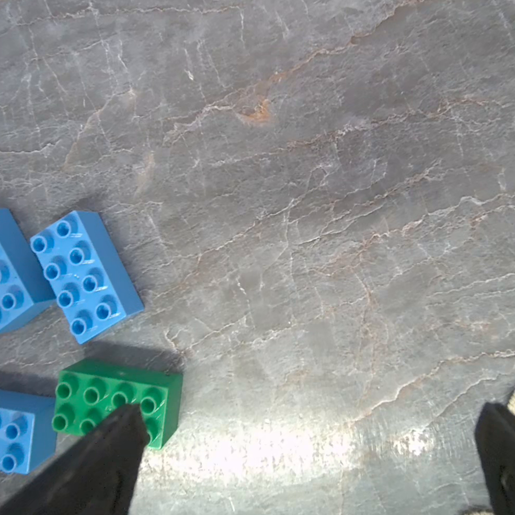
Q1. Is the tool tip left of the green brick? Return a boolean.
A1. false

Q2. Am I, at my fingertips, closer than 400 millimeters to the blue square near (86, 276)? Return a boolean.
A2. true

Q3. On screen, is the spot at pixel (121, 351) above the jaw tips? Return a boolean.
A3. true

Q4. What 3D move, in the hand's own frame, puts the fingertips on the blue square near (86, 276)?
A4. left 122 millimeters, down 21 millimeters, forward 97 millimeters

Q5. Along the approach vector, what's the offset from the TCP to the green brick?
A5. 72 millimeters

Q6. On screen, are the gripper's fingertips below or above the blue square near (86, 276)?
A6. below

